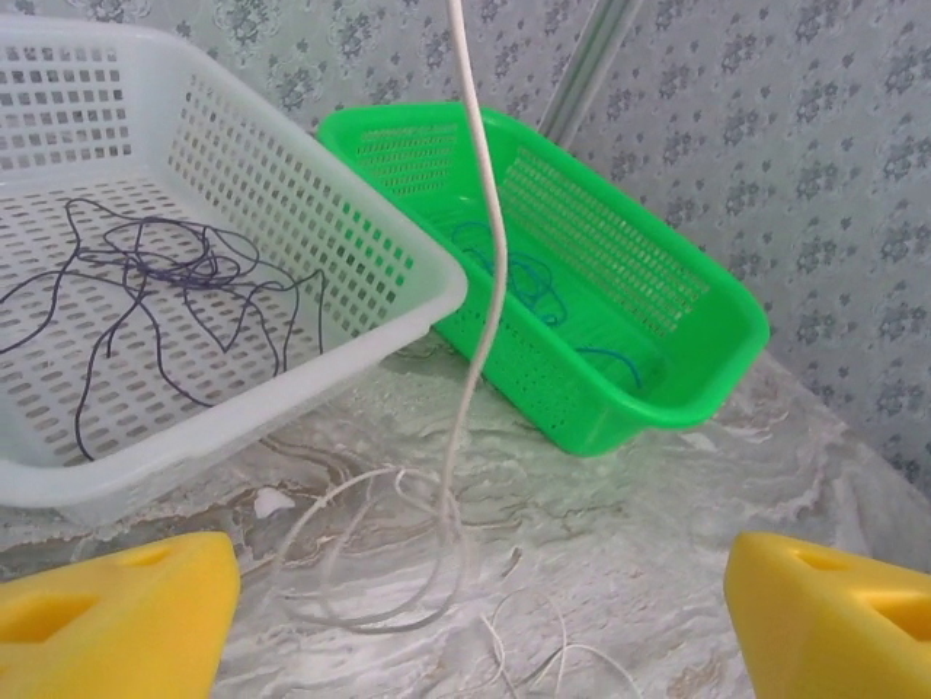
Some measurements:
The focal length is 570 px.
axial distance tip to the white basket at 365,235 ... 31 cm
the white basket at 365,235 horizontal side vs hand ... left
